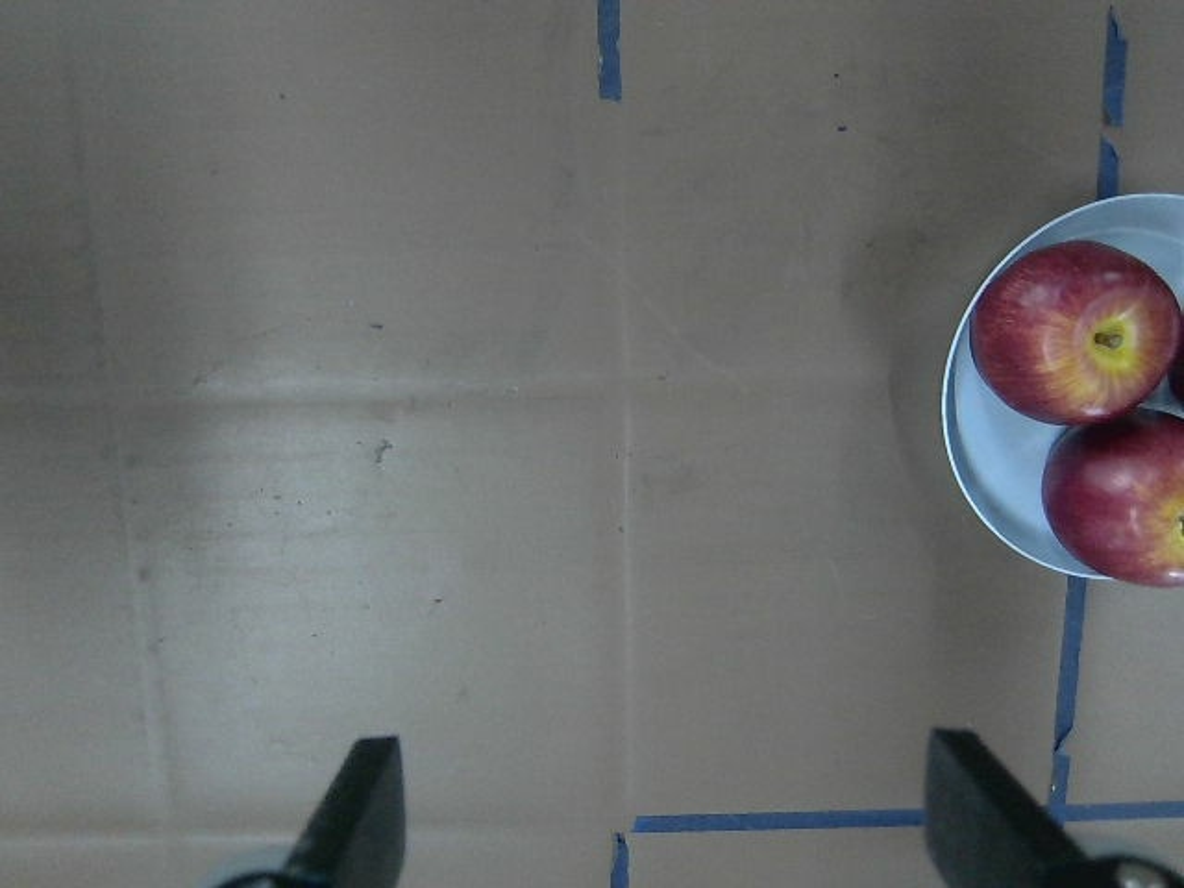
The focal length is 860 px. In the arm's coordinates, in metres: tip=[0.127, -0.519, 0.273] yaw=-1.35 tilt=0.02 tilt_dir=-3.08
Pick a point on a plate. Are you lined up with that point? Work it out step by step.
Plate: pixel (996, 448)
Spot straight below the gripper: (623, 501)
Gap right in the image ≈ 0.180 m
Gap up in the image ≈ 0.025 m
Image right, in the arm's axes = (cos(yaw), sin(yaw)) = (cos(-1.35), sin(-1.35)) = (0.219, -0.976)
Image up, in the arm's axes = (-sin(yaw), cos(yaw)) = (0.976, 0.219)
Move = gap right · image right + gap up · image up = 0.180 · (0.219, -0.976) + 0.025 · (0.976, 0.219) = (0.064, -0.170) m
Goal = tip + move = (0.127, -0.519) + (0.064, -0.170) = (0.191, -0.689) m
Distance to move = √(0.064² + (-0.170)²) = 0.182 m
Lined up (within 0.02 m)? 0.182 ≥ 0.02, so no
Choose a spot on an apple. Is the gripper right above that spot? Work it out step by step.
Apple: pixel (1075, 328)
Spot straight below the gripper: (623, 501)
Gap right in the image ≈ 0.181 m
Gap up in the image ≈ 0.082 m
Image right, in the arm's axes = (cos(yaw), sin(yaw)) = (cos(-1.35), sin(-1.35)) = (0.219, -0.976)
Image up, in the arm's axes = (-sin(yaw), cos(yaw)) = (0.976, 0.219)
Move = gap right · image right + gap up · image up = 0.181 · (0.219, -0.976) + 0.082 · (0.976, 0.219) = (0.120, -0.159) m
Goal = tip + move = (0.127, -0.519) + (0.120, -0.159) = (0.247, -0.678) m
Distance to move = √(0.120² + (-0.159)²) = 0.199 m
Lined up (within 0.02 m)? 0.199 ≥ 0.02, so no
